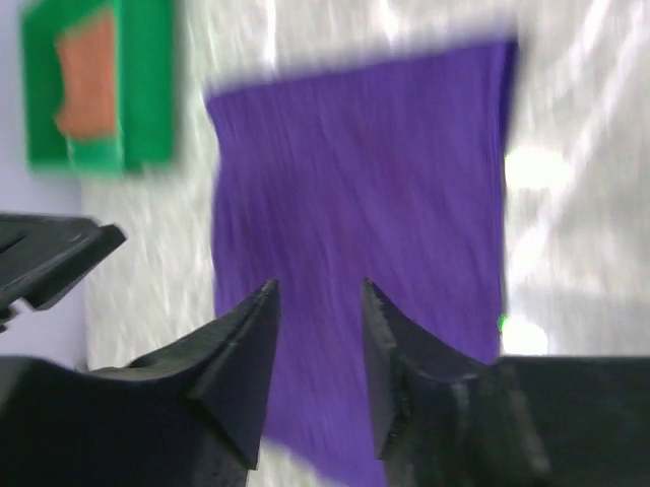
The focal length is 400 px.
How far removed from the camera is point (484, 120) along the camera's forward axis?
0.729ft

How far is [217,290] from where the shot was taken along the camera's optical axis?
406mm

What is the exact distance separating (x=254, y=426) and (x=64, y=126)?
68.4cm

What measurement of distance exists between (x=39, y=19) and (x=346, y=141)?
2.002ft

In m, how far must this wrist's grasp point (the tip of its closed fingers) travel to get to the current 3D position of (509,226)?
0.126

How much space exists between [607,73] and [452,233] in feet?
0.355

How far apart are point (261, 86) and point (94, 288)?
0.484 m

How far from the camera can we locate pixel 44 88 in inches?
24.65

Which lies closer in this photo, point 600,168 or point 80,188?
point 600,168

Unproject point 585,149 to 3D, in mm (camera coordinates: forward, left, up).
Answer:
(193, -123, 45)

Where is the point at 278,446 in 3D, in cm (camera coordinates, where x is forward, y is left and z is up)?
(36.0, 4.9, -18.6)

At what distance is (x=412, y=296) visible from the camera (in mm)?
257

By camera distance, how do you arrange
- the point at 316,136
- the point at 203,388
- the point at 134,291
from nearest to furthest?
the point at 203,388, the point at 316,136, the point at 134,291

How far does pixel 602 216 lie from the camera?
0.190 meters

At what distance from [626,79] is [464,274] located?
122mm

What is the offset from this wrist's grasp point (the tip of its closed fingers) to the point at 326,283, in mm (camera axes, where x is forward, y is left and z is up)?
(154, 0, -14)

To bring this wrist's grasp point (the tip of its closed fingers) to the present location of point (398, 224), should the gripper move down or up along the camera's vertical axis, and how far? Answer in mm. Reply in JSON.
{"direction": "up", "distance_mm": 29}

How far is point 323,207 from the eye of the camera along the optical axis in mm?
304

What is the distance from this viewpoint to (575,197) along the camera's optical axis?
19.7cm

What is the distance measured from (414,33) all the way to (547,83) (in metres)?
0.090

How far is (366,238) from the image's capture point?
0.279 meters

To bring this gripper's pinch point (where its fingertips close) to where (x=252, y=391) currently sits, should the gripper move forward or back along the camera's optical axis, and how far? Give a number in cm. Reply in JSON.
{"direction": "back", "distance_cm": 4.8}

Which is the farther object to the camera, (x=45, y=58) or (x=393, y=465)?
(x=45, y=58)

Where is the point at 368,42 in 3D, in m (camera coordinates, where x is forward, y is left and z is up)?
(0.271, -0.024, 0.136)

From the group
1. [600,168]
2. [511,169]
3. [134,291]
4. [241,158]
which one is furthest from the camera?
[134,291]

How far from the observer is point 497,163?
0.220 m

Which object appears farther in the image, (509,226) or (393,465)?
(509,226)
